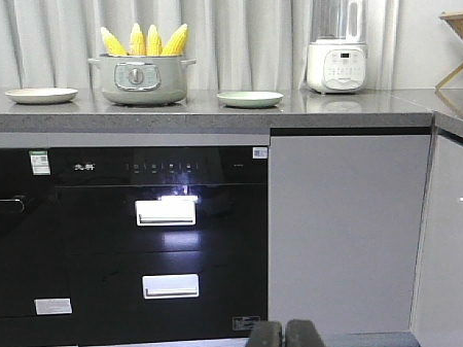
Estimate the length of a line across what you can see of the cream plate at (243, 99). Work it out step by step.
Physical size ≈ 18.0 cm
Edge pixels: (219, 99), (281, 99)
Size in pixels = 281 - 219 = 62 px
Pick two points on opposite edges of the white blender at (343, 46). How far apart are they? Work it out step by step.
Physical size ≈ 20.1 cm
Edge pixels: (309, 46), (366, 46)
Size in pixels = 366 - 309 = 57 px
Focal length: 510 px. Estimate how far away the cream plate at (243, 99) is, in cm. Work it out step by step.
Depth = focal length * physical size / size in pixels = 510 * 18.0 / 62 = 148.1 cm
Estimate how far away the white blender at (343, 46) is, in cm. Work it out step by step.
Depth = focal length * physical size / size in pixels = 510 * 20.1 / 57 = 179.8 cm
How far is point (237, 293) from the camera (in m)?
1.548
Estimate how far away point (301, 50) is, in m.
1.956
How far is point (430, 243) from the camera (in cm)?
149.5
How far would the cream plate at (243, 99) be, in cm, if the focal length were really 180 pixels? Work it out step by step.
Depth = focal length * physical size / size in pixels = 180 * 18.0 / 62 = 52.3 cm
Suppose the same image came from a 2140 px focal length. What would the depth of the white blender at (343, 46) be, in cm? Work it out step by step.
Depth = focal length * physical size / size in pixels = 2140 * 20.1 / 57 = 754.6 cm
